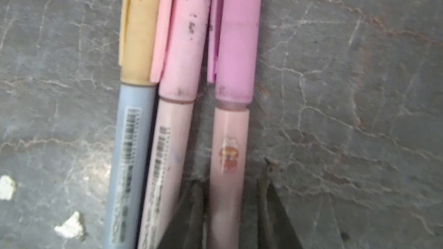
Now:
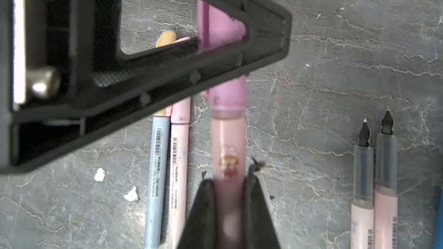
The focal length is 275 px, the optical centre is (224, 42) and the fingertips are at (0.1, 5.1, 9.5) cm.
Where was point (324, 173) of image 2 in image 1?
out of view
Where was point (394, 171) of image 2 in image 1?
out of view
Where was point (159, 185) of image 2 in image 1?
[127, 221]
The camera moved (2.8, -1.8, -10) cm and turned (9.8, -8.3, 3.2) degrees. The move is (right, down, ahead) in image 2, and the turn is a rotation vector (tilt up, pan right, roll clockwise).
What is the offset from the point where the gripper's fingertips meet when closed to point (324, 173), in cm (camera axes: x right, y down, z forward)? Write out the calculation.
Same point in image 1: out of view, so can't triangulate
Depth ≈ 17.3 cm
Right of the camera ≈ 6.3 cm
Down from the camera ≈ 7.7 cm
From the fingertips = (right, down, depth) - fingertips = (6.3, 7.7, 17.3) - (0.1, 5.1, 9.5) = (6.2, 2.6, 7.8) cm
Would the fingertips close on that exact spot? no
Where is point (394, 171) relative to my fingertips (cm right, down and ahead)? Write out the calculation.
Same point in image 1: out of view, so can't triangulate
Depth ≈ 15.8 cm
Right of the camera ≈ 9.8 cm
Down from the camera ≈ 6.9 cm
From the fingertips = (right, down, depth) - fingertips = (9.8, 6.9, 15.8) - (0.1, 5.1, 9.5) = (9.7, 1.8, 6.3) cm
Would the fingertips close on that exact spot? no
